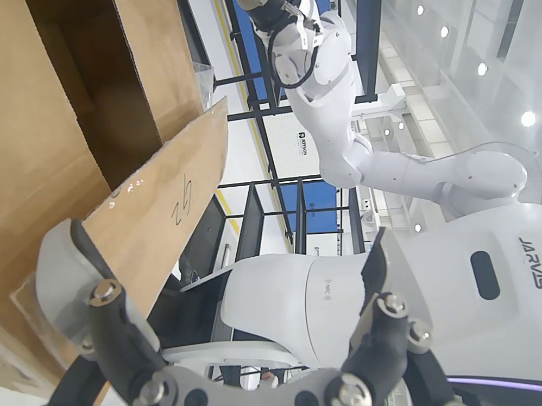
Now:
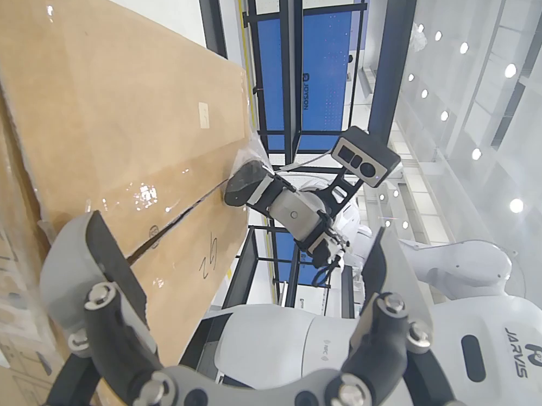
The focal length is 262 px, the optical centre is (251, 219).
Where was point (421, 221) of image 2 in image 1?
[429, 150]
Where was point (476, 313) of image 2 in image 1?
[486, 227]
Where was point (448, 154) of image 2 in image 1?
[453, 74]
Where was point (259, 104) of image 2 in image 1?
[239, 49]
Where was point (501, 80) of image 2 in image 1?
out of view
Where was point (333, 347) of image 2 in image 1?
[335, 285]
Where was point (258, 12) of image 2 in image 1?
out of view
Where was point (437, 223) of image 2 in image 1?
[447, 149]
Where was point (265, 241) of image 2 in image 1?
[271, 195]
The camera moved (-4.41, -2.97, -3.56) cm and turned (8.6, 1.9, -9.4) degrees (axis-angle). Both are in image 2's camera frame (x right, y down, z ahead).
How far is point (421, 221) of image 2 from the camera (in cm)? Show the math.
Match in image 1: (429, 150)
Lens distortion: small
Without the rotation = (429, 150) rotated by (-8.6, -1.9, 9.4) degrees = (419, 219)
Shift in x = 419 - 421 = -2 px, too small to triangulate
Estimated depth ≈ 466.5 cm
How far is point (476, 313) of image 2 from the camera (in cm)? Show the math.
Match in image 1: (486, 227)
Lens distortion: too large to triangulate
Estimated depth ≈ 39.8 cm
